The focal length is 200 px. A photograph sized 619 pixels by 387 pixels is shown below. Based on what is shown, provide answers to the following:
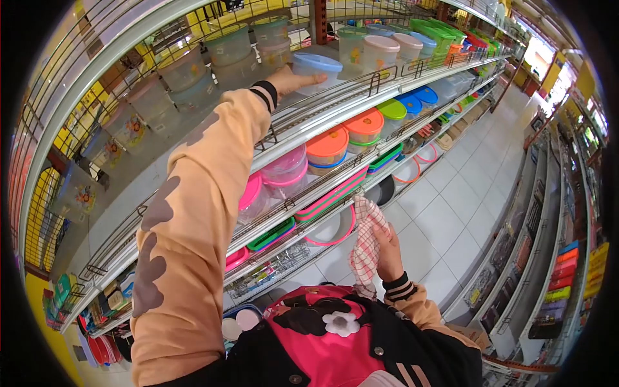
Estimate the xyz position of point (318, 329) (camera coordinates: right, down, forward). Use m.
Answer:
(0.008, 0.182, 0.217)

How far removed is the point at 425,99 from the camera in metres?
0.721

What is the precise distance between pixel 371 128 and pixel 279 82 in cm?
42.0

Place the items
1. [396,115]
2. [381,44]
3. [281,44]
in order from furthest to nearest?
[396,115]
[281,44]
[381,44]

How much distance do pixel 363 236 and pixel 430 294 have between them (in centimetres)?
133.9

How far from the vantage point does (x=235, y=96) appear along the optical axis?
0.709 feet

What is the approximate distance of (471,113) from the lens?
1684 mm

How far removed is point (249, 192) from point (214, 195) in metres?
0.301

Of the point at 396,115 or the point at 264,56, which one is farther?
the point at 396,115

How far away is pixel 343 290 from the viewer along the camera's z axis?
0.437 meters

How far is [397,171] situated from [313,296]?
4.219ft

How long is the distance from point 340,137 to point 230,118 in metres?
0.416

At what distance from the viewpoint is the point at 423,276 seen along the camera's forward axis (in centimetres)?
127.1

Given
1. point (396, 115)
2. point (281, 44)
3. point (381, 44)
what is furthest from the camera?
point (396, 115)

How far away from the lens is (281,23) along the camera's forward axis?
0.387 metres

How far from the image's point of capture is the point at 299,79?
30.2 cm

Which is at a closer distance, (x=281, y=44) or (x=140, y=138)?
(x=140, y=138)

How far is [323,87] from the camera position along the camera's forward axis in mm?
349

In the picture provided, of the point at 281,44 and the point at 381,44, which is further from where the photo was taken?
the point at 281,44

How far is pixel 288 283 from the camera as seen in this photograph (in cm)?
129.6

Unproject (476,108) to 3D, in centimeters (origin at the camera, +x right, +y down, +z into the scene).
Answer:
(209.7, -107.8, 169.6)

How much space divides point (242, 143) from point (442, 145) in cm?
191.1

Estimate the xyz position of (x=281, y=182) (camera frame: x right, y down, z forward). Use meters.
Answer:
(-0.086, -0.029, 0.541)
